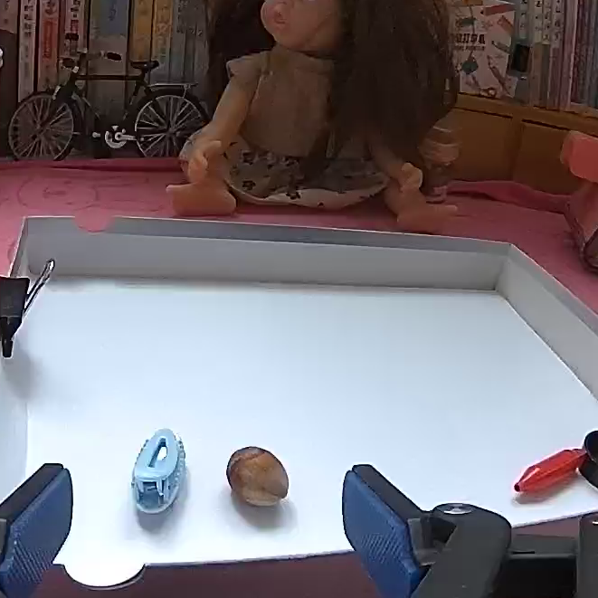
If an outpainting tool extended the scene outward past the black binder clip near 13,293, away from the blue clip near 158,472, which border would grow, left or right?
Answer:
left
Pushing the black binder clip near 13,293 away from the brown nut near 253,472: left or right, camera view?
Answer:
left
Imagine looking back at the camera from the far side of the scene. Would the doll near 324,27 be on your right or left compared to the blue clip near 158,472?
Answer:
left
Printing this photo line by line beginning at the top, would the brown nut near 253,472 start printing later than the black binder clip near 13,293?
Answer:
yes
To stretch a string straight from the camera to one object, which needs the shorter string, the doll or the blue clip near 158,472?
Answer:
the blue clip
